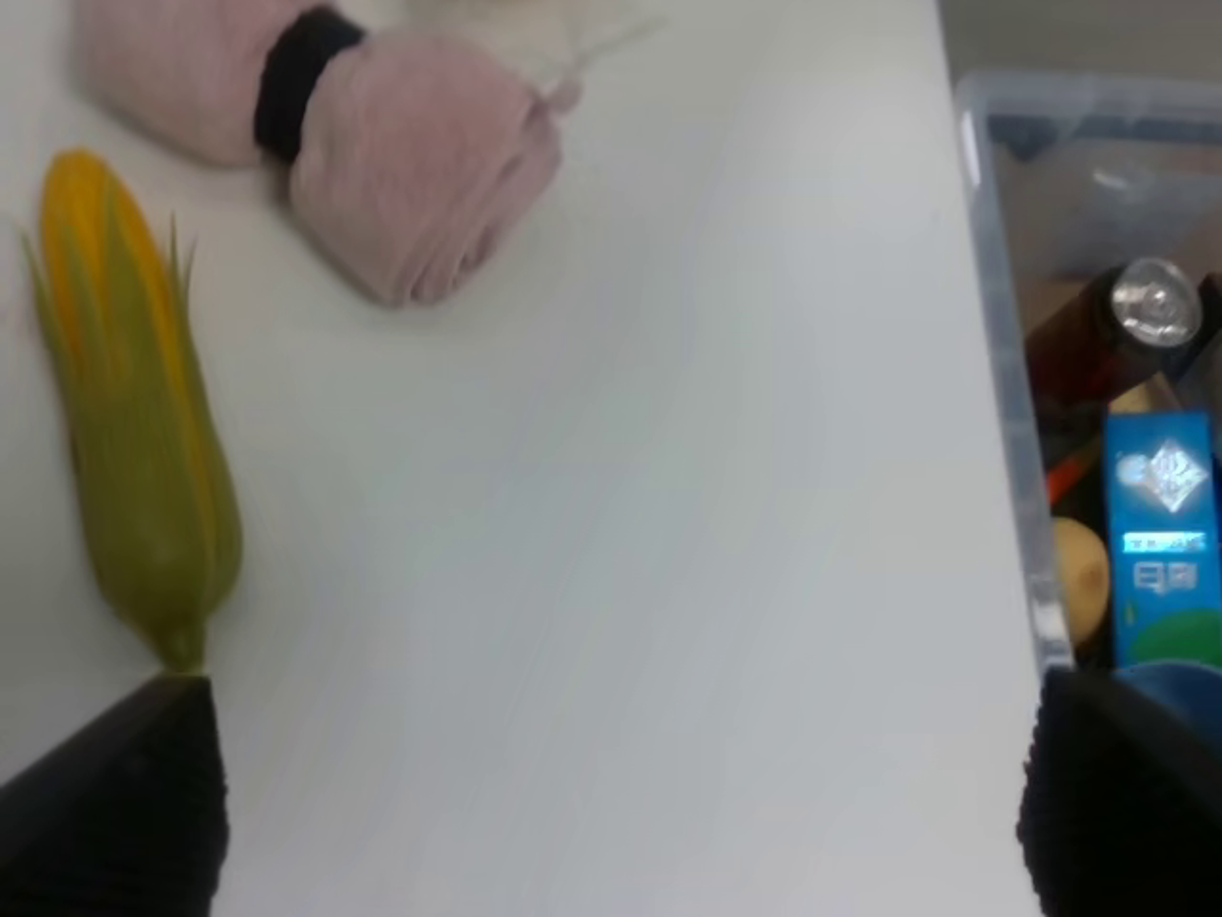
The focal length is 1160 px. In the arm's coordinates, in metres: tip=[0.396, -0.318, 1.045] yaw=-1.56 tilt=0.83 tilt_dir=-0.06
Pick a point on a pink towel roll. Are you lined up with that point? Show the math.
Pink towel roll: pixel (327, 127)
Spot straight below the gripper: below the picture
Offset right in the picture ≈ -0.077 m
Offset up in the picture ≈ 0.254 m
Picture right, in the arm's axes = (cos(yaw), sin(yaw)) = (cos(-1.56), sin(-1.56)) = (0.011, -1.000)
Picture up, in the arm's axes = (-sin(yaw), cos(yaw)) = (1.000, 0.011)
Move = offset right × picture right + offset up × picture up = -0.077 × (0.011, -1.000) + 0.254 × (1.000, 0.011) = (0.253, 0.080) m
New position = tip + move = (0.396, -0.318) + (0.253, 0.080) = (0.649, -0.238) m
Distance to move = √(0.253² + 0.080²) = 0.265 m
Lined up (within 0.02 m)? 0.265 ≥ 0.02, so no
